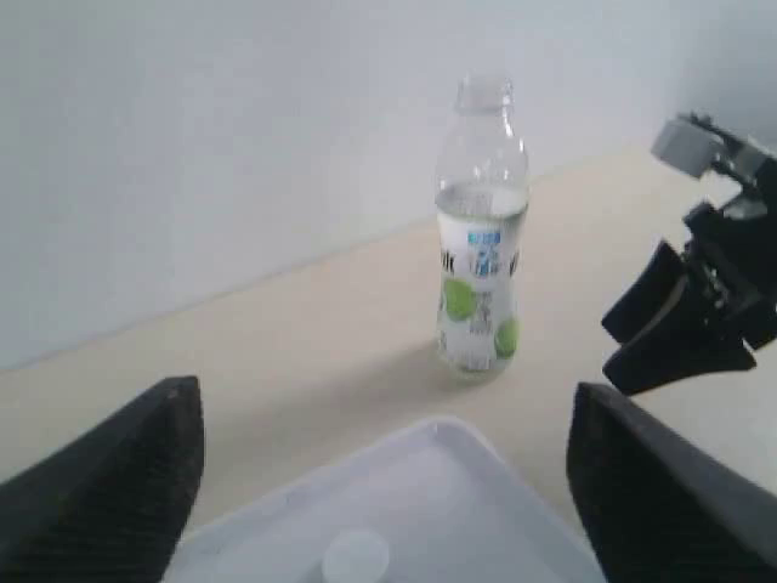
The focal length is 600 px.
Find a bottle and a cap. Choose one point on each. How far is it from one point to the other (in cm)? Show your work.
Bottle: pixel (482, 260), depth: about 38.7 cm
Cap: pixel (356, 559), depth: about 34.1 cm
Gap in the image plane: about 18.7 cm
Depth gap = 38.7 - 34.1 = 4.6 cm
Distance = sqrt(gap in the image plane^2 + depth gap^2) = sqrt(18.7^2 + 4.6^2) = 19.3 cm
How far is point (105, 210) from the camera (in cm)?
51.0
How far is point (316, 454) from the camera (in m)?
0.42
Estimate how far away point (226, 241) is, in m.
0.57
